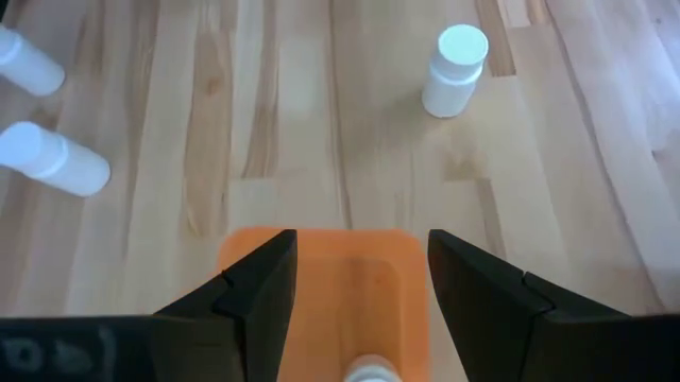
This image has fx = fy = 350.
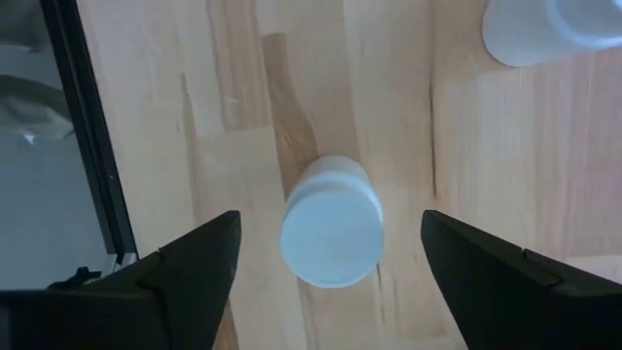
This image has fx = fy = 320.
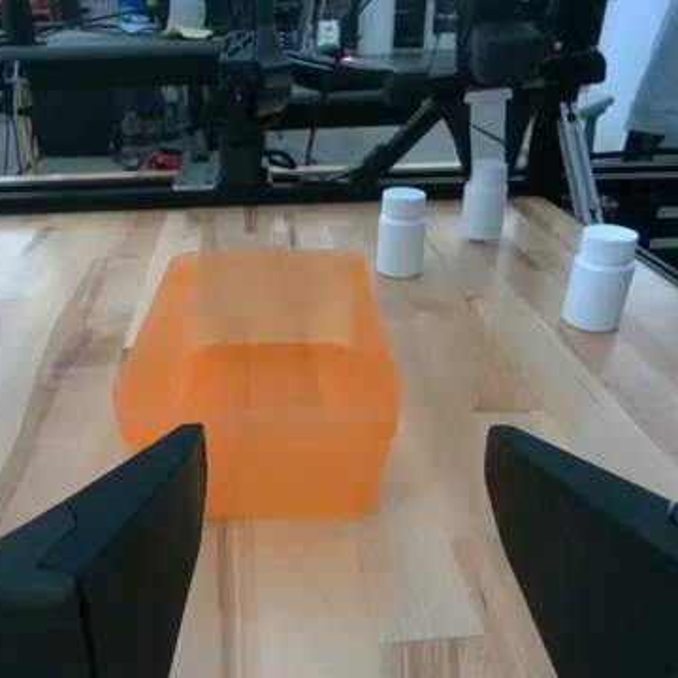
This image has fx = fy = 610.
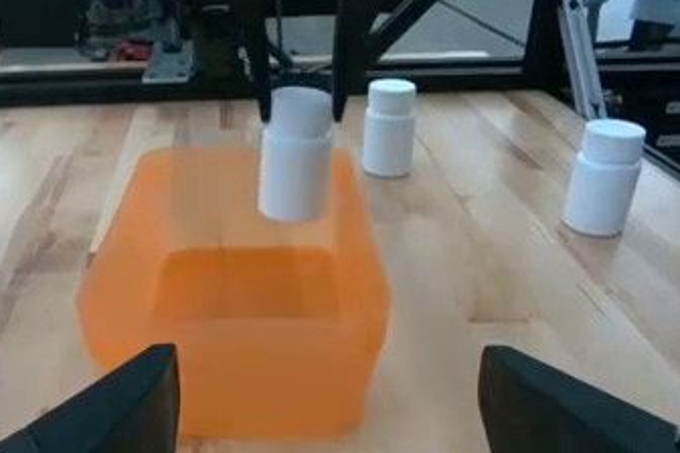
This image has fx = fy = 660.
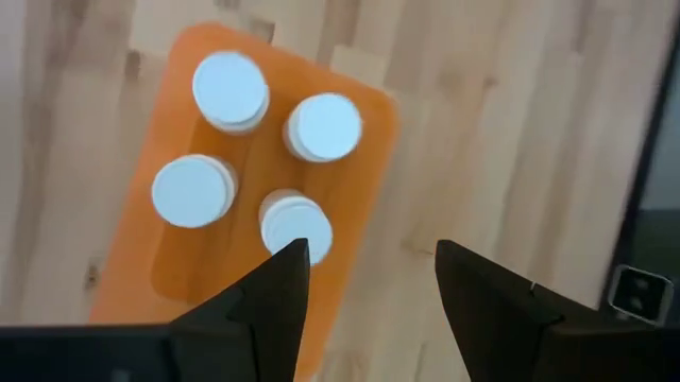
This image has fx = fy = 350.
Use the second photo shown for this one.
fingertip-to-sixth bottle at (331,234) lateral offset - 0.3 cm left.
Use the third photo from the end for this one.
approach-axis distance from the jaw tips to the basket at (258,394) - 25.5 cm.
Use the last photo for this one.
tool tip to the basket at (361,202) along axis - 16.6 cm.
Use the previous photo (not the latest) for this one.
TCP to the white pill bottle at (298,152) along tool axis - 26.6 cm.
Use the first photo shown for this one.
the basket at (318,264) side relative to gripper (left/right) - Left.
